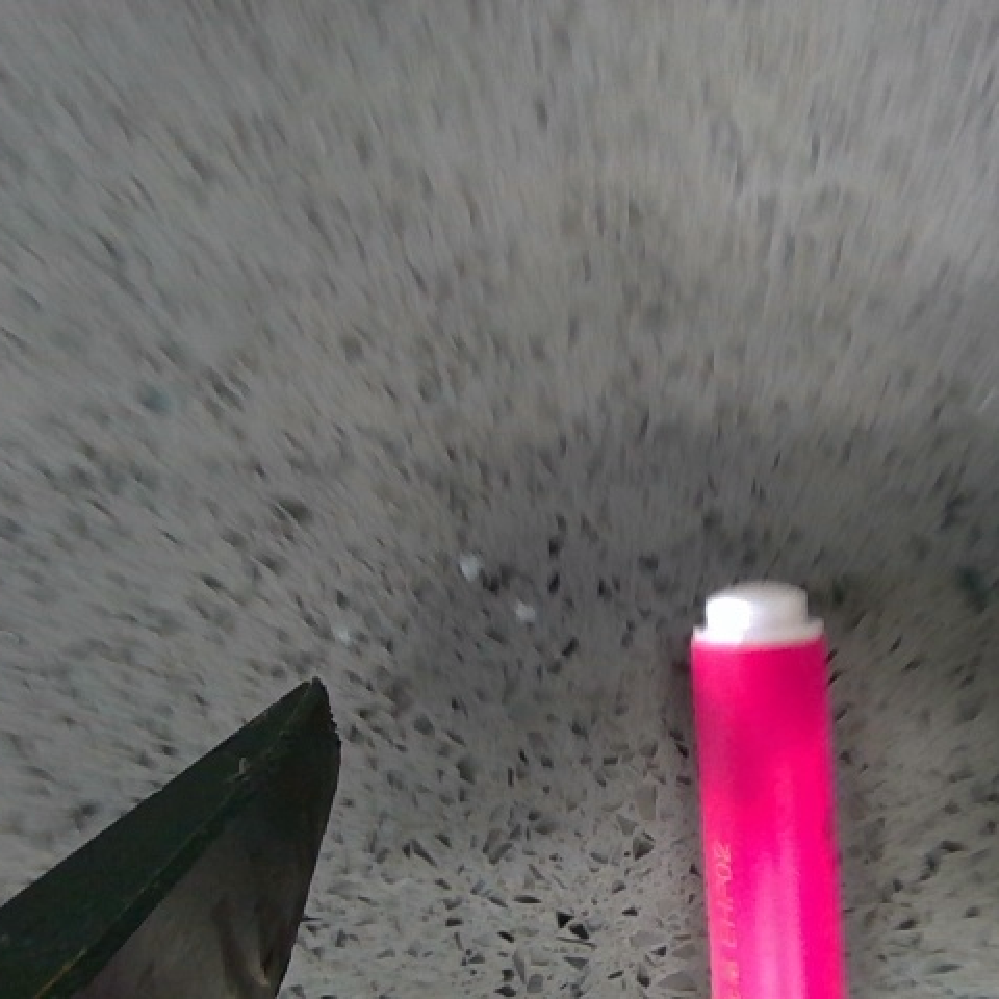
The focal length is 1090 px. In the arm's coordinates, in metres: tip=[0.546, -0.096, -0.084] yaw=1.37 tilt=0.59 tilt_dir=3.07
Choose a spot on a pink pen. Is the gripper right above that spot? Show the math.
Pink pen: pixel (766, 812)
Spot straight below the gripper: (700, 686)
Error right in the picture ≈ 0.006 m
Error up in the picture ≈ -0.016 m
Picture right, in the arm's axes = (cos(yaw), sin(yaw)) = (cos(1.37), sin(1.37)) = (0.199, 0.980)
Picture up, in the arm's axes = (-sin(yaw), cos(yaw)) = (-0.980, 0.199)
Move = error right × picture right + error up × picture up = 0.006 × (0.199, 0.980) + (-0.016) × (-0.980, 0.199) = (0.017, 0.003) m
New position = tip + move = (0.546, -0.096) + (0.017, 0.003) = (0.563, -0.093) m
Distance to move = √(0.017² + 0.003²) = 0.017 m
Lined up (within 0.02 m)? 0.017 < 0.02, so yes
